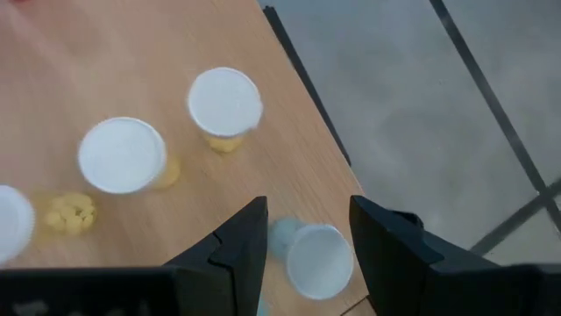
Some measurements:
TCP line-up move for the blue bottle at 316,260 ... Right: 0.0 centimeters; down: 1.7 centimeters
